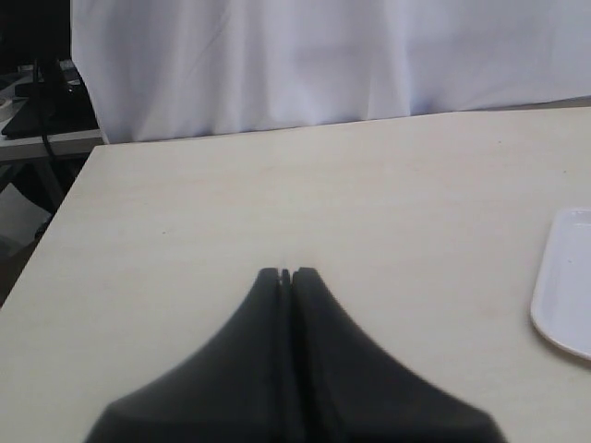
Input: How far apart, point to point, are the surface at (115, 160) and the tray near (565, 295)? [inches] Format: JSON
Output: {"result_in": 21.8}
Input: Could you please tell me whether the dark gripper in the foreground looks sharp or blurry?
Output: The dark gripper in the foreground looks blurry.
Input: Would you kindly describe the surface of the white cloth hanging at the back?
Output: It is plain white with soft vertical folds.
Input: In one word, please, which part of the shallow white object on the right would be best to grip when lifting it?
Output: Rim
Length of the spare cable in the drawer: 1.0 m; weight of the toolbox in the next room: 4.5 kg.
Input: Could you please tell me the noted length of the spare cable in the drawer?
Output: 1.0 m
